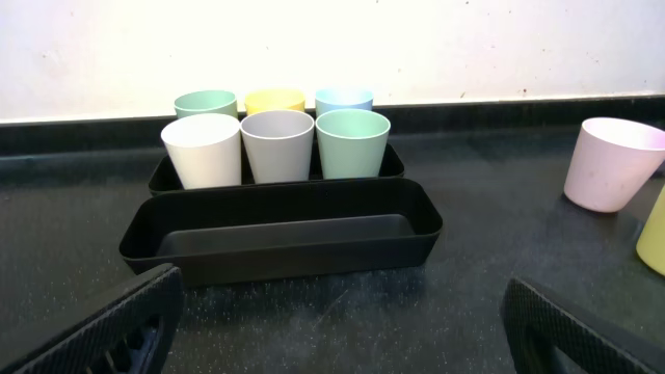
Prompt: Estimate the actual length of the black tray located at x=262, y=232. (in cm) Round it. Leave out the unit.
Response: 26

